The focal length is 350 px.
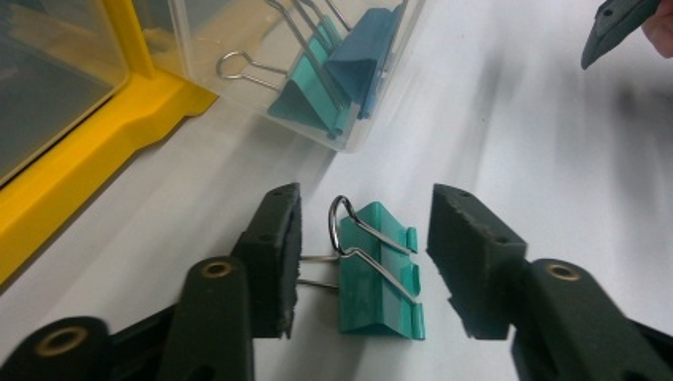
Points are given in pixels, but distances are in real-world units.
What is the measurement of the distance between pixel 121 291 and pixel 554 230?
17.9cm

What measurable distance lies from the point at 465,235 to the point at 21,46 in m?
0.121

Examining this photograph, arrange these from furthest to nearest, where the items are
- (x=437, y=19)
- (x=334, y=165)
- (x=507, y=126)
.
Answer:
(x=437, y=19), (x=507, y=126), (x=334, y=165)

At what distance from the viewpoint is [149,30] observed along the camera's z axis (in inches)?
4.53

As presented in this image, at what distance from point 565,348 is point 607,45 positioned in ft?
0.542

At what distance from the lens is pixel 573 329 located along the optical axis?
0.167 ft

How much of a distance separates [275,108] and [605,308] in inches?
4.15

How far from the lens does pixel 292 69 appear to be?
0.114 metres

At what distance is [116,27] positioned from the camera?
0.111 metres

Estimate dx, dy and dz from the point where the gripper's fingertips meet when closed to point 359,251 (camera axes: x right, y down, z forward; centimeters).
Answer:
(-0.2, 1.3, 0.3)

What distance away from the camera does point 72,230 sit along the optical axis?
12.3cm

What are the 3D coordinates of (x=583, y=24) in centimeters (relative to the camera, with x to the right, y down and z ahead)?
(19.3, -13.0, 26.8)

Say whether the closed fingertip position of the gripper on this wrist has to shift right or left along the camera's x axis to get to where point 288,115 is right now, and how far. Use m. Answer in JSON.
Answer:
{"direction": "left", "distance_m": 0.027}

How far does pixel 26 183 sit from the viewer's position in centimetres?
10.1

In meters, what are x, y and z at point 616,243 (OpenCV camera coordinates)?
(0.130, 0.025, 0.159)

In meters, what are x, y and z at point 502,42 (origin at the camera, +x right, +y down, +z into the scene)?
(0.114, -0.102, 0.236)

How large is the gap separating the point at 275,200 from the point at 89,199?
8.6cm

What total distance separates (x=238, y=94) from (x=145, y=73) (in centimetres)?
3.6

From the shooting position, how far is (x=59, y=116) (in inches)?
4.18

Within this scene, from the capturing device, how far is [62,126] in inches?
4.27

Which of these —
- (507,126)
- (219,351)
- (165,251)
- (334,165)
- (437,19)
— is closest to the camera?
(219,351)

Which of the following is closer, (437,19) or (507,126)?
(507,126)

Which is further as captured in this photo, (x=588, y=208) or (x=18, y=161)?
(x=588, y=208)

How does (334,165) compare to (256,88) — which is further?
(334,165)

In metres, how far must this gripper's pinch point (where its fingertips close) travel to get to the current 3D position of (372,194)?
0.040

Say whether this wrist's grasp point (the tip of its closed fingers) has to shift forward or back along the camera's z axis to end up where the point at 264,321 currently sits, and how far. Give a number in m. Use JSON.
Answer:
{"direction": "back", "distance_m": 0.040}

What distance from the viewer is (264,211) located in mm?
85
